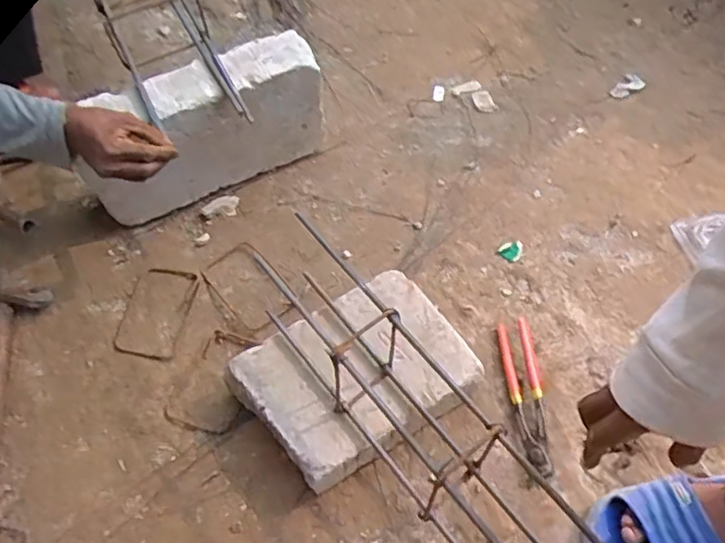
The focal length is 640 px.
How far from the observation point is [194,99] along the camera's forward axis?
896 millimetres

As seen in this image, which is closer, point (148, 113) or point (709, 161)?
point (148, 113)

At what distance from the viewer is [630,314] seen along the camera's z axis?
940 mm

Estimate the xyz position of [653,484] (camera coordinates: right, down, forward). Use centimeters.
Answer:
(34.7, 25.5, 75.8)

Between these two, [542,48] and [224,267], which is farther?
[542,48]

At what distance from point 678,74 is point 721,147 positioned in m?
0.19

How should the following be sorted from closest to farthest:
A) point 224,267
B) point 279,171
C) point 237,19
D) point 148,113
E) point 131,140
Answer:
point 131,140 → point 148,113 → point 224,267 → point 279,171 → point 237,19

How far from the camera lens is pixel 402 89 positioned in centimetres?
119.4

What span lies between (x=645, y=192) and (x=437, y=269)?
39.3 cm

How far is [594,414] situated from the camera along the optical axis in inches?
21.60

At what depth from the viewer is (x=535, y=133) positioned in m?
1.16

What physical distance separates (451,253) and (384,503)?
0.39 m

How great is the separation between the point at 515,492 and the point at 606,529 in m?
0.11

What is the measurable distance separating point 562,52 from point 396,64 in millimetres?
345

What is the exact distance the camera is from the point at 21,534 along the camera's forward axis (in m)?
0.77

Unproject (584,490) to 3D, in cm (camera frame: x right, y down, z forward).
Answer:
(27.6, 27.2, 78.8)

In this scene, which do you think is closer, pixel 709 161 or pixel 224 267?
pixel 224 267

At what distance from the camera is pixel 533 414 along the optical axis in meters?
0.83

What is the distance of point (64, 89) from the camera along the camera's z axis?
1.13m

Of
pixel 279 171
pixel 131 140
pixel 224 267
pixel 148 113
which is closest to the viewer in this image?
pixel 131 140

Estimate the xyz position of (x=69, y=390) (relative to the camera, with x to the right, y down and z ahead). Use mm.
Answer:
(-400, 162, 868)

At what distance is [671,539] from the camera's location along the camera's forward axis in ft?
2.34

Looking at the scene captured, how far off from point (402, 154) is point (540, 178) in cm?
24.1
